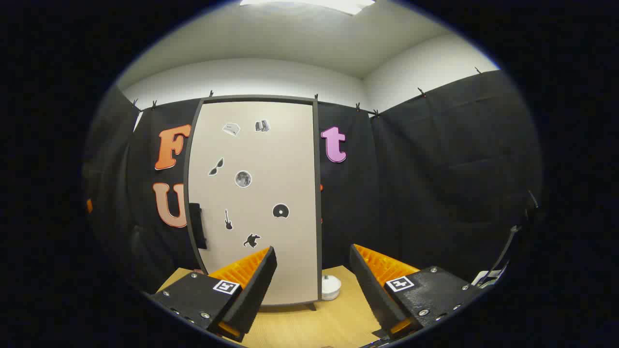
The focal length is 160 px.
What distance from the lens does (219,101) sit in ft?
1.267

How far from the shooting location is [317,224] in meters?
0.435

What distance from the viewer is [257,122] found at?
41.7cm

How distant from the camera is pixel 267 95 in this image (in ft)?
1.426

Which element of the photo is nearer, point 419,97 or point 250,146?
point 250,146

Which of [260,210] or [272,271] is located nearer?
[272,271]

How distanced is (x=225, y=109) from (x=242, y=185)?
0.928 ft

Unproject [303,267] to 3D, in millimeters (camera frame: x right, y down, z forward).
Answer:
(-21, 319, 412)

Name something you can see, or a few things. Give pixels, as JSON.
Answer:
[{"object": "table", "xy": [309, 323]}]

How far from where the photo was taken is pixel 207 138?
371 mm

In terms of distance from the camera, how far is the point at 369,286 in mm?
80

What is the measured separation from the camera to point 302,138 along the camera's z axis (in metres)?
0.448

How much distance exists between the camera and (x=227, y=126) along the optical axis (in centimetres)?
39.1

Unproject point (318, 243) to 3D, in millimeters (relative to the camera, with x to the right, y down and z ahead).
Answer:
(26, 228, 431)

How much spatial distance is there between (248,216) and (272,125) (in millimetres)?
306

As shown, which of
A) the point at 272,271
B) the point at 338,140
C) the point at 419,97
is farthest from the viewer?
the point at 338,140

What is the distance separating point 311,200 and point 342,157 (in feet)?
2.581

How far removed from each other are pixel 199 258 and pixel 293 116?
59.2cm
